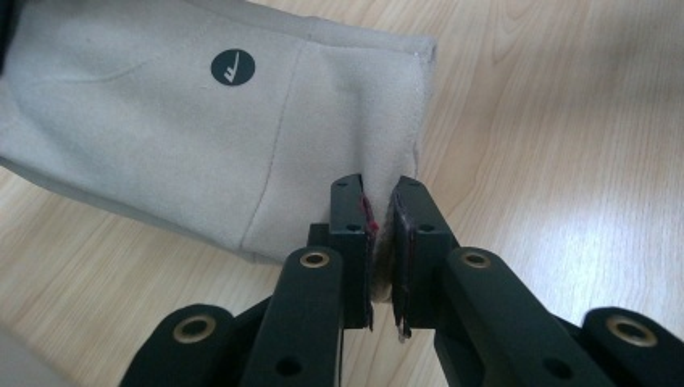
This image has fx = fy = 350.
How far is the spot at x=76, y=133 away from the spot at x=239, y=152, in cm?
6.8 cm
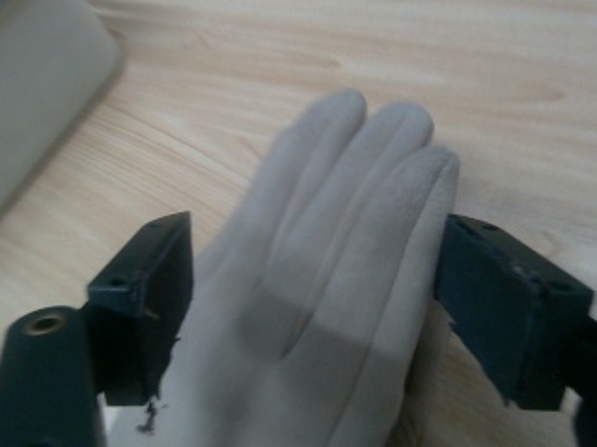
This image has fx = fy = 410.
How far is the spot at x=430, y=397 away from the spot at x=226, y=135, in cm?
14.9 cm
